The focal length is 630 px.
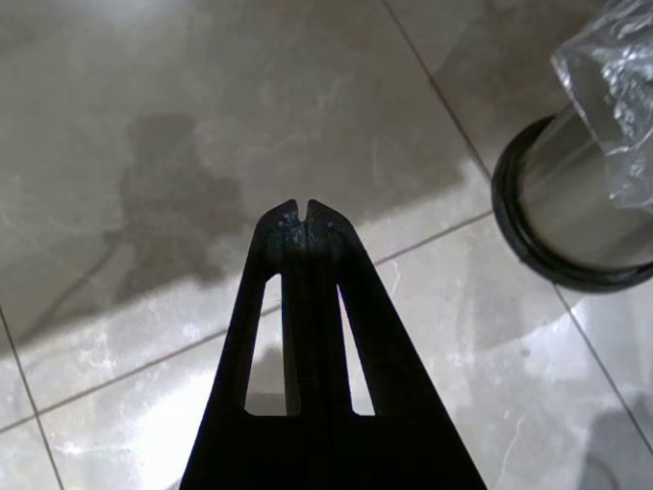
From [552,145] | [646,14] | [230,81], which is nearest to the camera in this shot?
[646,14]

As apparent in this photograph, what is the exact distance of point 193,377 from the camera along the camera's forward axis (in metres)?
0.704

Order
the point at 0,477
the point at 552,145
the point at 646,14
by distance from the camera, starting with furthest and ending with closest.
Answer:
the point at 552,145, the point at 0,477, the point at 646,14

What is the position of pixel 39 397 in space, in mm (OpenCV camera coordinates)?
(-324, 172, 672)

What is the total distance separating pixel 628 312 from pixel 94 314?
2.075 ft

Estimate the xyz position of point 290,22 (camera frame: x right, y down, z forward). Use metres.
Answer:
(-0.052, -0.306, 0.873)

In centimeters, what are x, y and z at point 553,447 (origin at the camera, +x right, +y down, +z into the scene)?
(24.9, 22.6, 73.3)

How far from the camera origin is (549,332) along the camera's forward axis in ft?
2.543

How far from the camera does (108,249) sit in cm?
73.7

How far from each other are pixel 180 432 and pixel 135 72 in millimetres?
469

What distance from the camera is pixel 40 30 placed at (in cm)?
82.2

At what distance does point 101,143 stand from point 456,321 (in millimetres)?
491

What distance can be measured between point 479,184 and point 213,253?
13.67 inches

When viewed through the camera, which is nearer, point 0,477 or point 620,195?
point 620,195

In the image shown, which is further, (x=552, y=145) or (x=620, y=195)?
(x=552, y=145)

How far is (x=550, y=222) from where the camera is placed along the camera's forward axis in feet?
2.469

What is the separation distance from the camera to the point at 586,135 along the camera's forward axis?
65.7cm

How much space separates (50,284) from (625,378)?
0.680m

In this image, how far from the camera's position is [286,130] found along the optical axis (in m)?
0.819

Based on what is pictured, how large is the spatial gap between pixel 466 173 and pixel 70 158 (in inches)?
19.85

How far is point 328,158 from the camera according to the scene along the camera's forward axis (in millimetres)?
814

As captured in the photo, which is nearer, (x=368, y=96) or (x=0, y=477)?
(x=0, y=477)

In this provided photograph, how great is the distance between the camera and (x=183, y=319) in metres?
0.723
